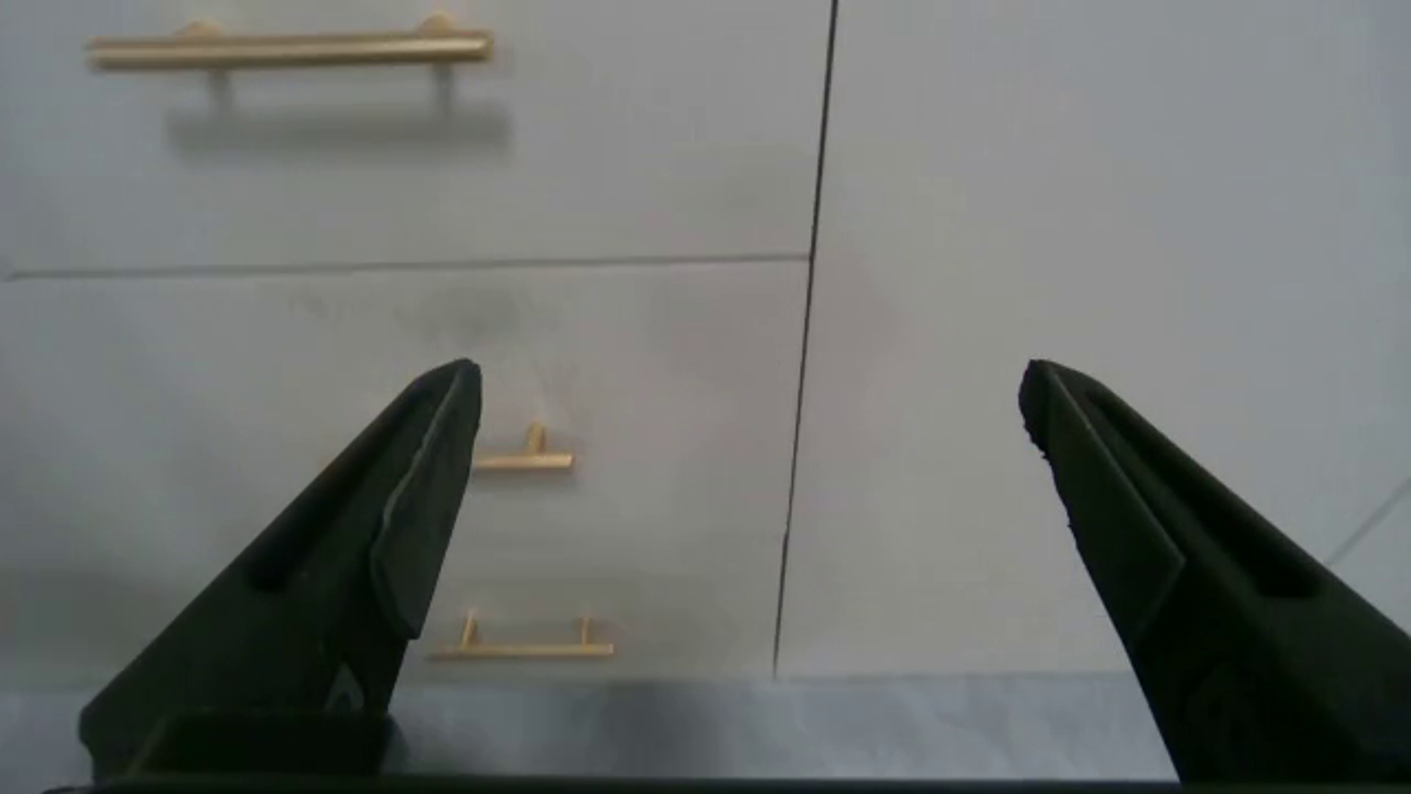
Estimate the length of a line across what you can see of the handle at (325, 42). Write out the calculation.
Real span ≈ 14.3 cm
Edge pixels: (87, 49), (492, 38)
Span in the image = √((492 − 87)² + (49 − 38)²) = 405 px
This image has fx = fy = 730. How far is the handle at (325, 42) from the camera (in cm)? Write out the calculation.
Distance = focal length × real span / span in the image = 730 × 14.3 / 405 = 25.8 cm
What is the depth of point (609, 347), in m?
0.395
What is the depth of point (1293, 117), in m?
0.312
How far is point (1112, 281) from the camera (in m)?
0.372
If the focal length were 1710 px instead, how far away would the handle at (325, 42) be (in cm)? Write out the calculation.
Distance = focal length × real span / span in the image = 1710 × 14.3 / 405 = 60.4 cm
